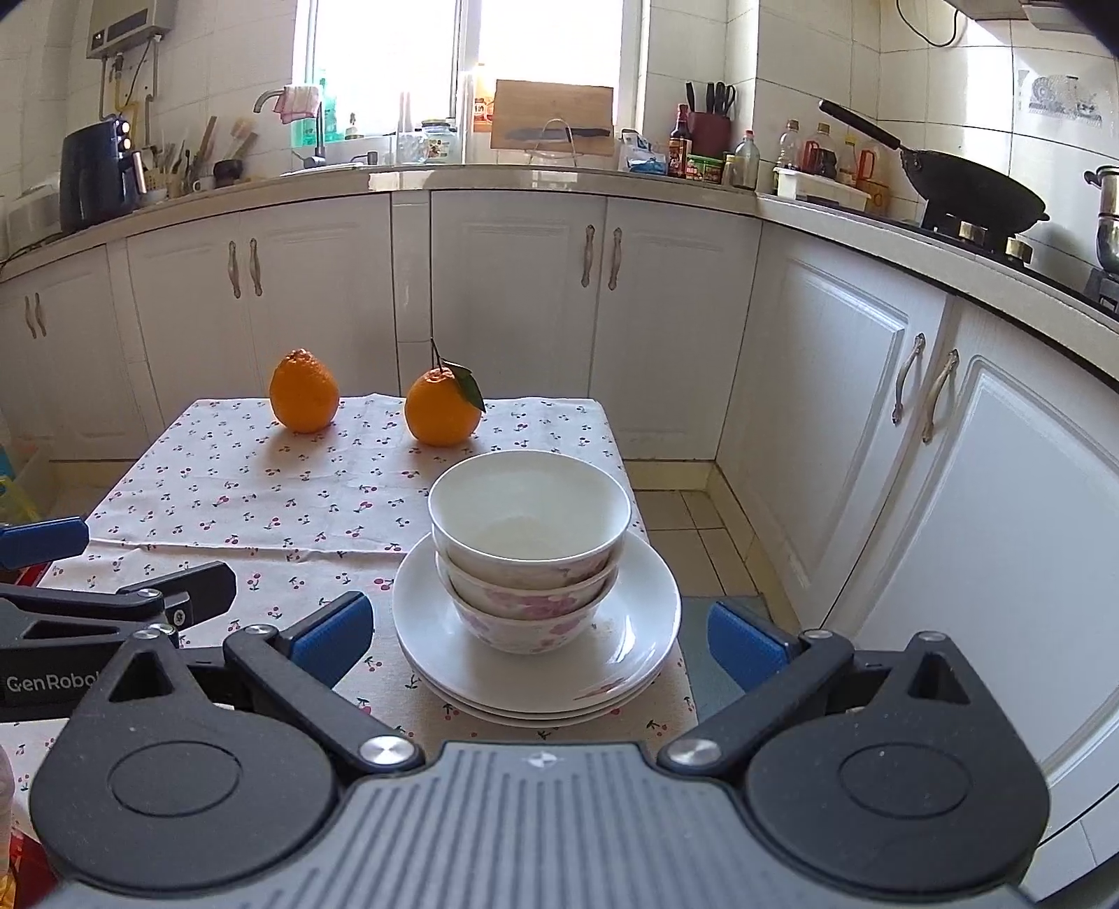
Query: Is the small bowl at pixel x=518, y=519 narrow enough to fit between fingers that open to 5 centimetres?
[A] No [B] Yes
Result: A
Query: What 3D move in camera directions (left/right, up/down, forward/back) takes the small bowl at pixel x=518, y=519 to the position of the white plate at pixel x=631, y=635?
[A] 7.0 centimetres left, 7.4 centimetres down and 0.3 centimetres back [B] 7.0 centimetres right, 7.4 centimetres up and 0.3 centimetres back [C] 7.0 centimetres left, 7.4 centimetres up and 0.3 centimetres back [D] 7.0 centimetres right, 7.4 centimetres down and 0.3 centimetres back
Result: D
